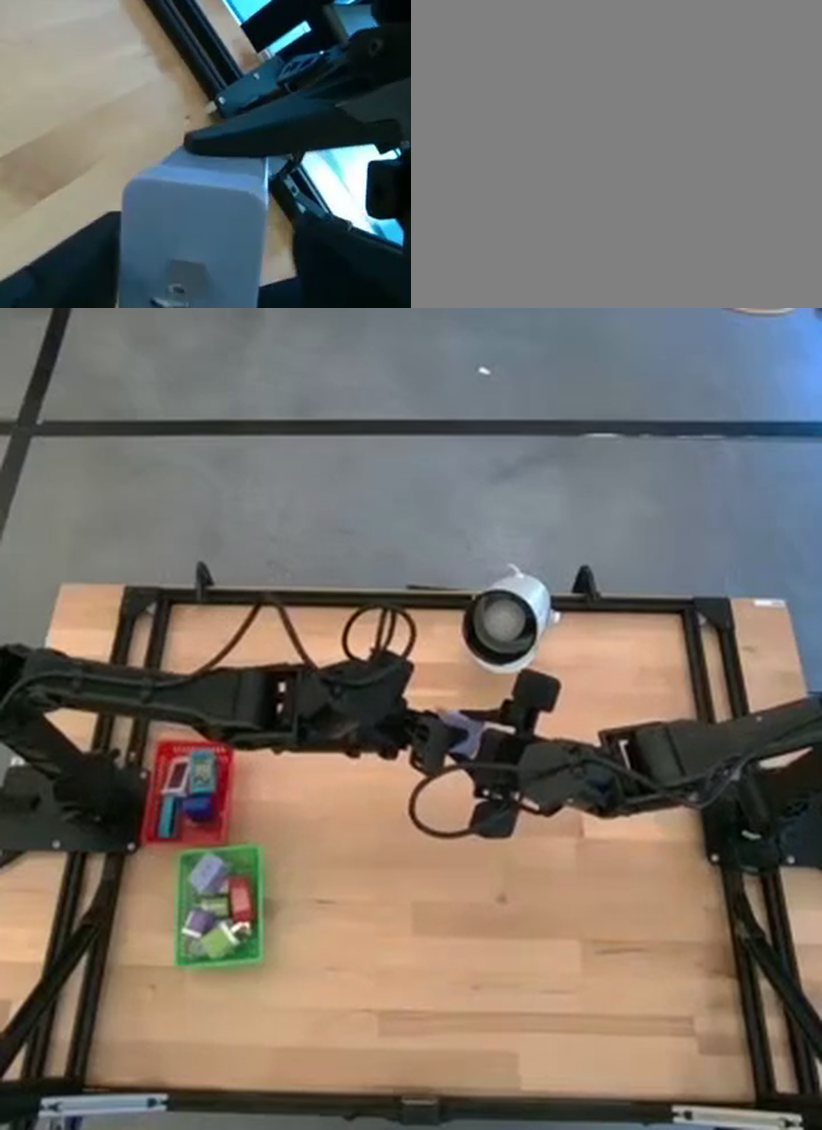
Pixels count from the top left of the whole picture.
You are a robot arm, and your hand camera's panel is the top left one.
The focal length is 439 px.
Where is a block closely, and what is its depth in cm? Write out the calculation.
Pixel: (137, 261)
Opposite edges: (118, 265), (260, 278)
Apparent size = sqrt((260 - 118)^2 + (278 - 265)^2) = 143 px
Real size ≈ 2.7 cm
Distance from the camera = focal length * real size / apparent size = 439 * 2.7 / 143 = 8.3 cm
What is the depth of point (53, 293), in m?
0.065
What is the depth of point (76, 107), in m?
0.420
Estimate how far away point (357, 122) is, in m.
0.110
